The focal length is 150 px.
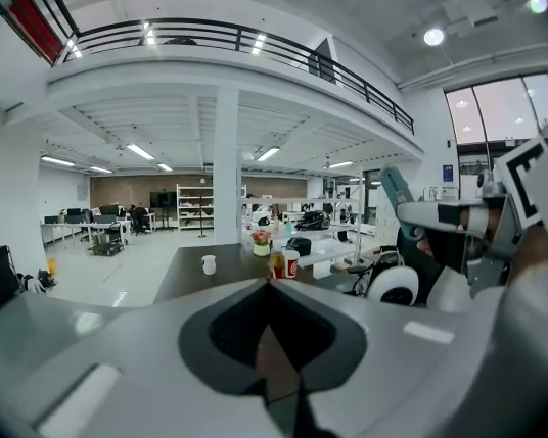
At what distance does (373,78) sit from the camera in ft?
8.16

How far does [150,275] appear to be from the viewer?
226.7 centimetres

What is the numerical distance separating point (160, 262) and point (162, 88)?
122.49 inches

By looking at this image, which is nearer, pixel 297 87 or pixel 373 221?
pixel 297 87

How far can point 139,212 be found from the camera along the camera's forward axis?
4.40 m

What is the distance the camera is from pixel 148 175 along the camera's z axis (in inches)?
183.39

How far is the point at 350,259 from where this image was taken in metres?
2.95

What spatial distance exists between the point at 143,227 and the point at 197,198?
2.35 metres

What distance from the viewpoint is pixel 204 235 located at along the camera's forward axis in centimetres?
493.6

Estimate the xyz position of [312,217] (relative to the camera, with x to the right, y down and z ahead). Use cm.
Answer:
(51.5, -1.1, 205.2)

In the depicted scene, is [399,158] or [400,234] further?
[399,158]

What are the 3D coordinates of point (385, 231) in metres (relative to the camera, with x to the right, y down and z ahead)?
(3.424, 0.421, 4.205)

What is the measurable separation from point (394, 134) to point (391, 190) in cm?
357.6

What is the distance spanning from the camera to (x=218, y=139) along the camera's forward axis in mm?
1258

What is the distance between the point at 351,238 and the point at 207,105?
522.4cm

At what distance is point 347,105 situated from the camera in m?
1.79

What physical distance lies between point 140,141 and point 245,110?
2.59 m

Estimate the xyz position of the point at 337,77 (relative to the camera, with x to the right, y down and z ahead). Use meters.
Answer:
(1.146, -2.427, 1.954)

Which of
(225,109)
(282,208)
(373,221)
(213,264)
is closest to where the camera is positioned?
(213,264)

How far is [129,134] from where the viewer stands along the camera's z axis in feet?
6.81

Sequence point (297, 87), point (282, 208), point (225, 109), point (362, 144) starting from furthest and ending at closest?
1. point (282, 208)
2. point (362, 144)
3. point (297, 87)
4. point (225, 109)

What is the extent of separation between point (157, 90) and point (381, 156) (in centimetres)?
565.9

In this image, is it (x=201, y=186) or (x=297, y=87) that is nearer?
(x=297, y=87)
